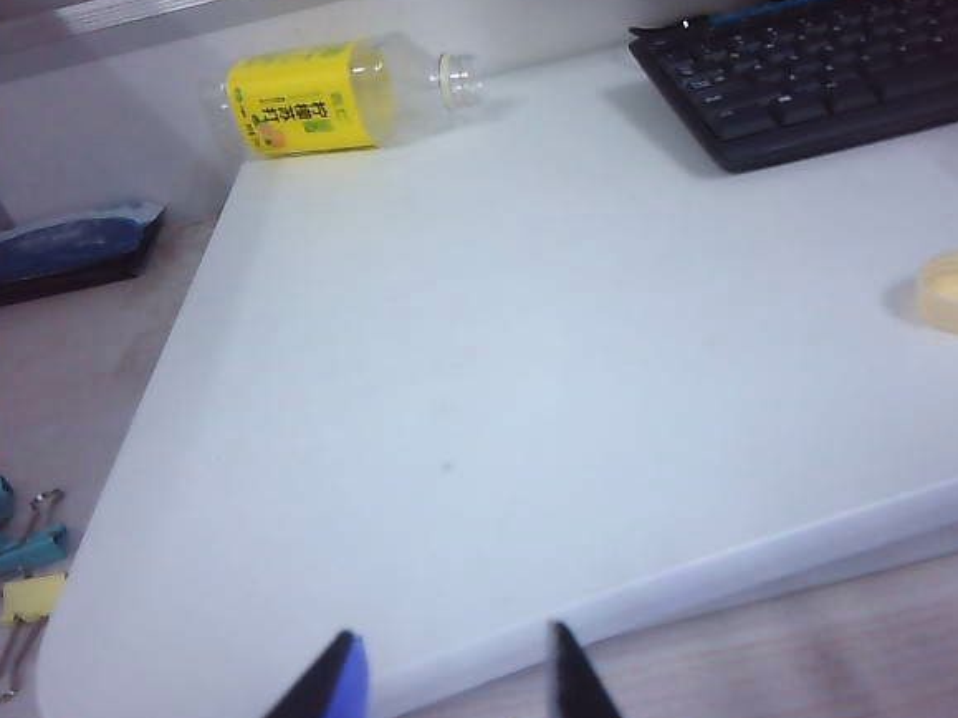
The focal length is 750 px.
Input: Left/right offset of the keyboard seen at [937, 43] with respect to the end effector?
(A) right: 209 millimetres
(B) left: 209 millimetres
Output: (A)
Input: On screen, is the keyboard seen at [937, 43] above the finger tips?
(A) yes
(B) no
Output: (A)
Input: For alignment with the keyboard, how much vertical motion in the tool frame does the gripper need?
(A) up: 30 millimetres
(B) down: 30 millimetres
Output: (A)
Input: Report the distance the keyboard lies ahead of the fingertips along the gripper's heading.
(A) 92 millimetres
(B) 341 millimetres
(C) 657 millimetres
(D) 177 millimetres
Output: (B)
